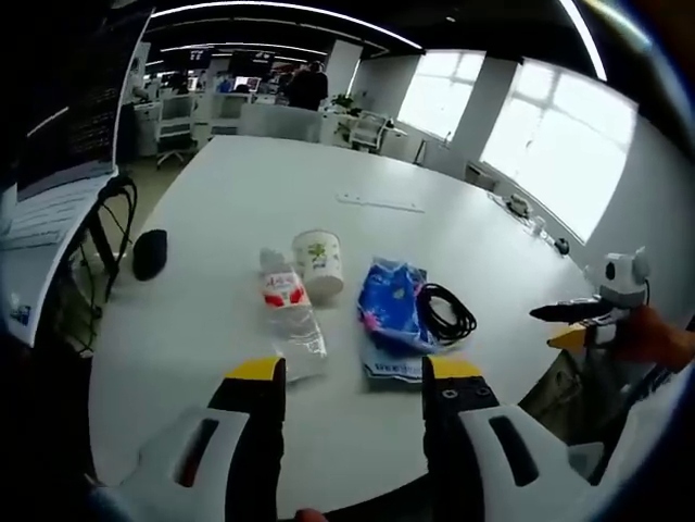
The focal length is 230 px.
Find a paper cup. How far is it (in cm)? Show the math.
Pixel: (317, 247)
Opposite edges: (312, 231), (327, 297)
Span in pixels = sqrt((327 - 312)^2 + (297 - 231)^2) = 68 px
True span ≈ 9.4 cm
Distance = focal length * true span / span in pixels = 230 * 9.4 / 68 = 31.8 cm
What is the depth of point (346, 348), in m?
0.266
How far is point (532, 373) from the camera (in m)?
0.296
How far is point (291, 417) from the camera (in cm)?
18.3
